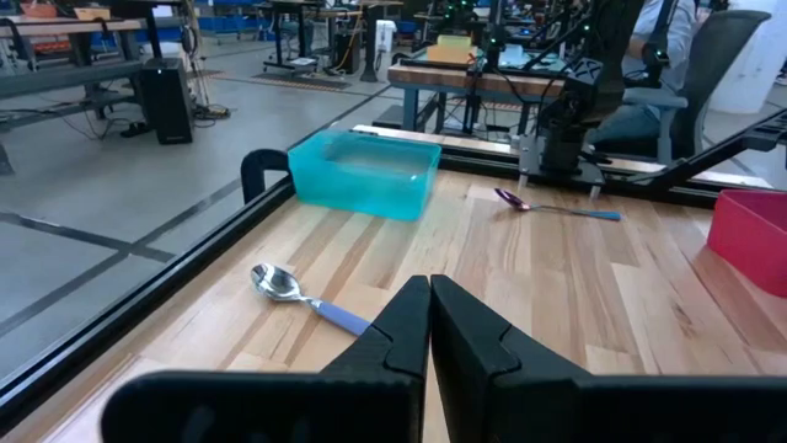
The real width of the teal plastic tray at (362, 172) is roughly 18.6 cm.
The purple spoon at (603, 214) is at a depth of 54.8 cm.
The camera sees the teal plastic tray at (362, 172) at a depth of 49.6 cm.
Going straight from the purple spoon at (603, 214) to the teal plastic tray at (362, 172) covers 33.6 cm.
